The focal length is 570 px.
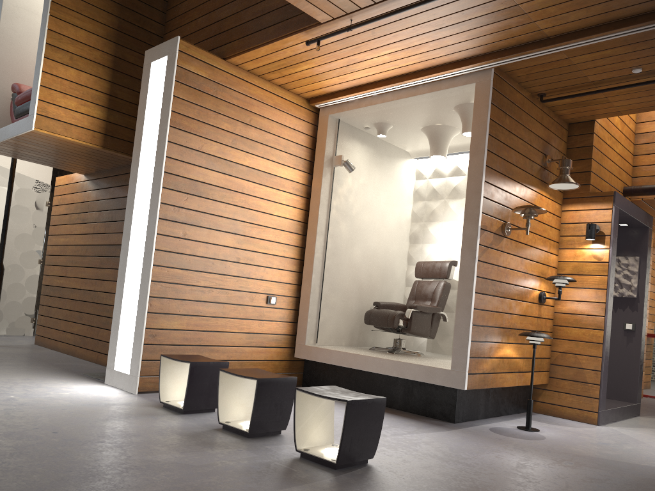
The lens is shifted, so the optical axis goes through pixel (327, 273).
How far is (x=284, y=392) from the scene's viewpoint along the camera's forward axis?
3.74 m

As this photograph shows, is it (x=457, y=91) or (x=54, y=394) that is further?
(x=457, y=91)

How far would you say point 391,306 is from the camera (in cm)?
642

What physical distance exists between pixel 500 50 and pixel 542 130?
50.8 inches

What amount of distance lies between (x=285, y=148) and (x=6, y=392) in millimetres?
3349

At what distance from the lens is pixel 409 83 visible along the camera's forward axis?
17.0 ft

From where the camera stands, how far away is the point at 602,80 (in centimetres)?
488

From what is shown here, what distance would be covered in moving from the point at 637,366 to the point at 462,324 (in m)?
3.08

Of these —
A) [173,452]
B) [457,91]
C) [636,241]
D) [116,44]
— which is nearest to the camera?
[173,452]

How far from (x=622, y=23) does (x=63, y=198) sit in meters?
6.57

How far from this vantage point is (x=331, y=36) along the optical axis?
14.5 ft

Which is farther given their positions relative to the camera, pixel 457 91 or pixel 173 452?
pixel 457 91

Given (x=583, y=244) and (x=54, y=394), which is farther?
(x=583, y=244)

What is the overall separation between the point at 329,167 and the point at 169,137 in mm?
1835

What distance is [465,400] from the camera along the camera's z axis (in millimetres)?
4959

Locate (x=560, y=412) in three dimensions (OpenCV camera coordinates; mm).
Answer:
(2357, 1409, 5744)

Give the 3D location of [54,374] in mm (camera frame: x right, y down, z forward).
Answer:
(-2566, 943, 5315)

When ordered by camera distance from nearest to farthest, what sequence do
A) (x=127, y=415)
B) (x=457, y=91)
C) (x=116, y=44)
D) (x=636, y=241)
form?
1. (x=127, y=415)
2. (x=457, y=91)
3. (x=116, y=44)
4. (x=636, y=241)

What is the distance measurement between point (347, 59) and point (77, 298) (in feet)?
14.1

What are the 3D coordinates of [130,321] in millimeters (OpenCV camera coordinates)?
(-1711, 417, 4913)

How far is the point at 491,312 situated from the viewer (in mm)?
4893

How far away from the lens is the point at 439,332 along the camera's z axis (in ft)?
22.1

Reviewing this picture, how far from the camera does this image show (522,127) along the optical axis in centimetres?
522
